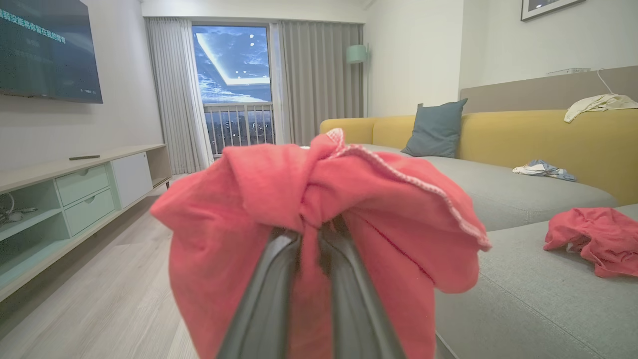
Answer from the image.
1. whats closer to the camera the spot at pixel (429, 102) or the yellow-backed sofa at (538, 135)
The yellow-backed sofa at (538, 135)
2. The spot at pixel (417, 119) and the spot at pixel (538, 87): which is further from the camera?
The spot at pixel (417, 119)
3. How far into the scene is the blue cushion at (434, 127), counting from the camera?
188 centimetres
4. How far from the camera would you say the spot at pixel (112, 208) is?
141 centimetres
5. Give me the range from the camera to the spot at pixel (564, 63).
158 centimetres
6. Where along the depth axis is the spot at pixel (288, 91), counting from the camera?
384 centimetres
